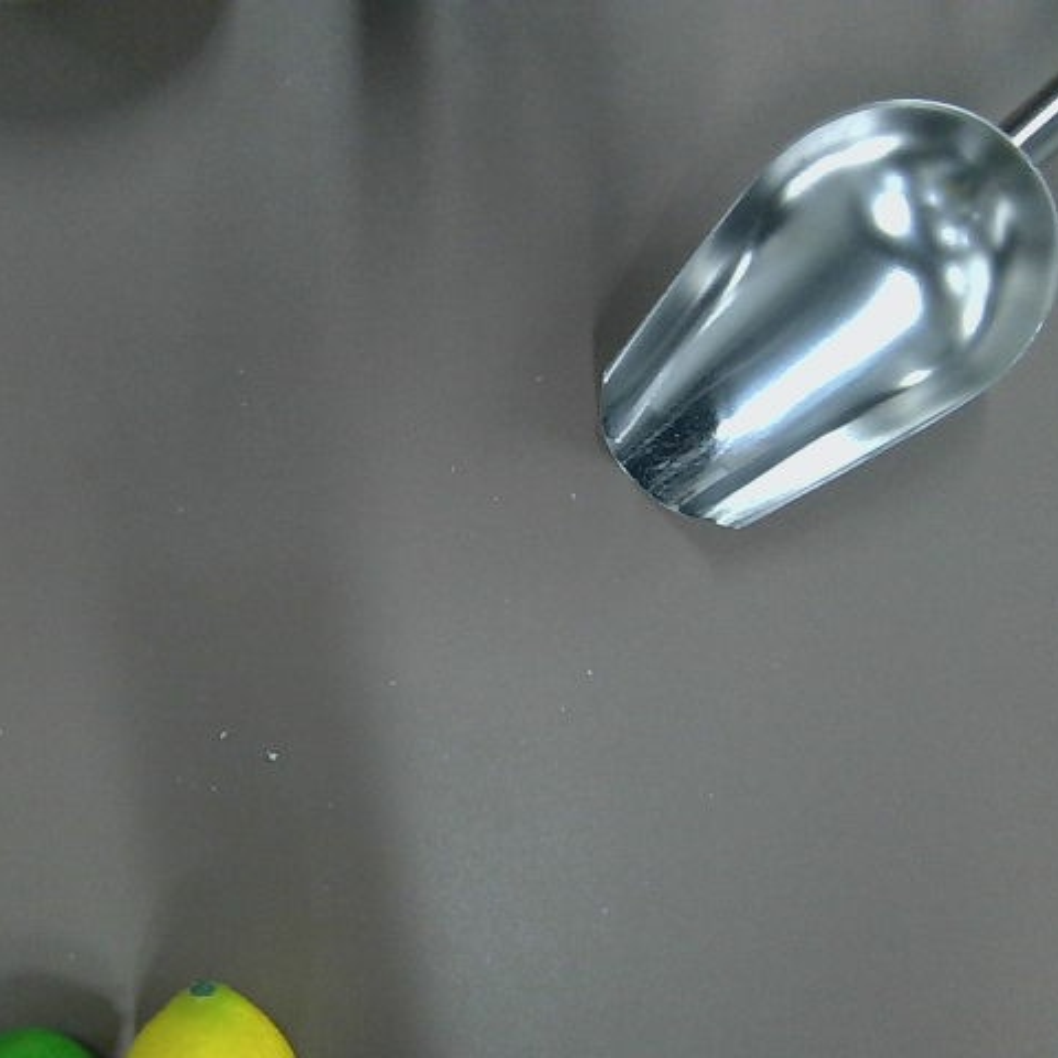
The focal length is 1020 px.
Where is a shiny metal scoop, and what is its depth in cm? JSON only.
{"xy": [838, 307], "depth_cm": 32.5}
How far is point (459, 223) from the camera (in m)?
0.354
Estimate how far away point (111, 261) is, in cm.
36.1
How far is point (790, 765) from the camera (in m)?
0.359
